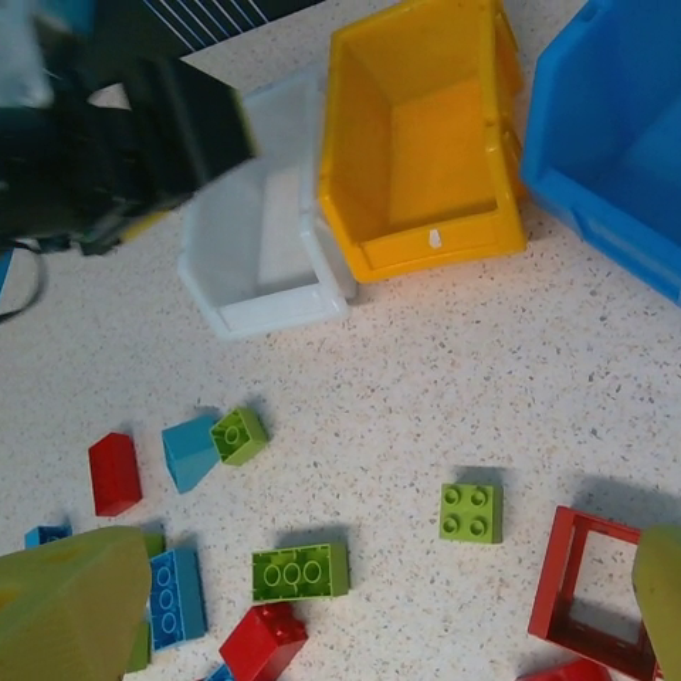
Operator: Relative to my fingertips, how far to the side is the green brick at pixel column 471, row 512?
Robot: 4.9 centimeters to the right.
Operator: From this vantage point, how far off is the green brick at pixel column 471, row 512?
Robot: 31.3 centimeters.
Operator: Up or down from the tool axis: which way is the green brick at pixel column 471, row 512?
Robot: Down.
